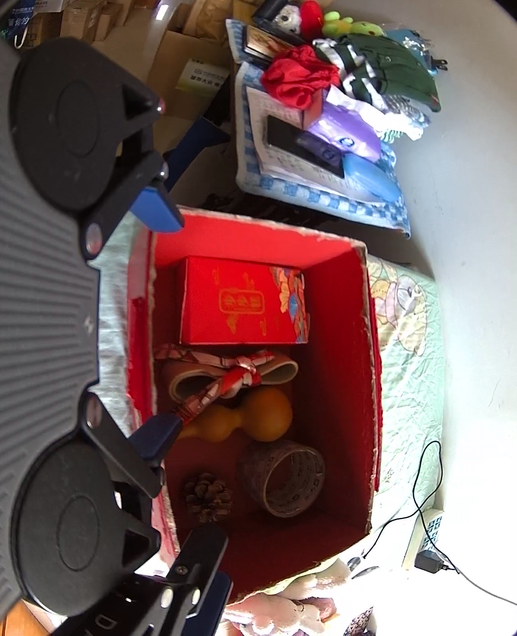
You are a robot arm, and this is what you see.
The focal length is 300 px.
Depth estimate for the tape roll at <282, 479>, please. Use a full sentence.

The range from the camera to the tape roll at <282, 479> is 13 in.

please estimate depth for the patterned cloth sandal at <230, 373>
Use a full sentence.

The distance from the camera to the patterned cloth sandal at <230, 373> is 10 in.

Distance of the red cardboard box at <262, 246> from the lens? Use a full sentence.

The distance from the camera to the red cardboard box at <262, 246> comes out to 10 in.

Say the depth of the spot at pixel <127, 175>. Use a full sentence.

From the lens, the spot at pixel <127, 175> is about 3 in away.

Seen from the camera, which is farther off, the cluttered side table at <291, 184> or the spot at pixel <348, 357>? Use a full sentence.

As for the cluttered side table at <291, 184> and the spot at pixel <348, 357>, the farther away is the cluttered side table at <291, 184>.

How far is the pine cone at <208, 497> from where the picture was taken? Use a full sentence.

Along the camera's viewing axis, the pine cone at <208, 497> is 10 in out.

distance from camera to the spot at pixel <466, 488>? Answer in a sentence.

The distance from the camera to the spot at pixel <466, 488> comes out to 19 in.

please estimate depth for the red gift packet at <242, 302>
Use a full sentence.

The red gift packet at <242, 302> lies at roughly 11 in from the camera.

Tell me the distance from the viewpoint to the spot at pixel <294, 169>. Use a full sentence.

From where the picture was taken, the spot at pixel <294, 169> is about 16 in away.

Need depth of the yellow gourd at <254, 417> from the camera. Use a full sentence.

The yellow gourd at <254, 417> is at a depth of 11 in.

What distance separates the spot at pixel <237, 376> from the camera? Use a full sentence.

The distance from the camera to the spot at pixel <237, 376> is 10 in.

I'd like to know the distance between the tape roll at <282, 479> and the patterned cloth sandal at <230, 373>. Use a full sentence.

The direct distance between the tape roll at <282, 479> and the patterned cloth sandal at <230, 373> works out to 7 in.

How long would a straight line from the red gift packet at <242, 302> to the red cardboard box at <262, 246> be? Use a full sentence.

Between the red gift packet at <242, 302> and the red cardboard box at <262, 246>, the distance is 2 in.

